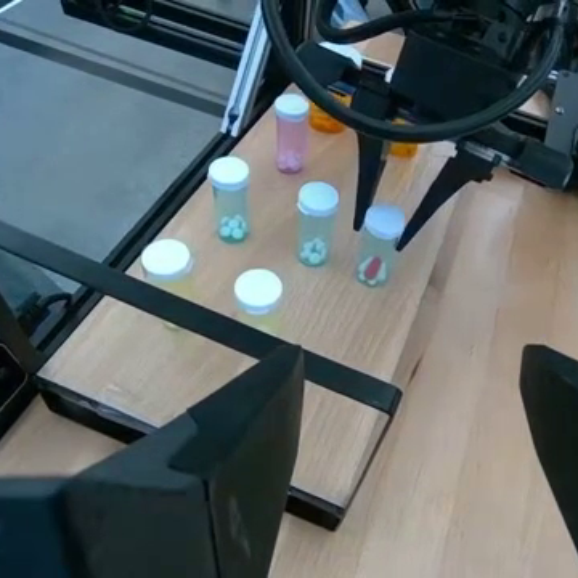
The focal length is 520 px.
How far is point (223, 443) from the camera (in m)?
0.066
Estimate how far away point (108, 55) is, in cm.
192.2
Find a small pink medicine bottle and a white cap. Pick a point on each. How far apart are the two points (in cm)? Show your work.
Small pink medicine bottle: at (289, 105), depth ~ 39.7 cm
White cap: at (257, 286), depth ~ 29.2 cm
Gap in the image plane ~ 13.9 cm
Depth gap = 39.7 - 29.2 = 10.5 cm
Distance = sqrt(gap in the image plane**2 + depth gap**2) = sqrt(13.9**2 + 10.5**2) = 17.4 cm
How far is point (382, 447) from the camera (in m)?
0.358
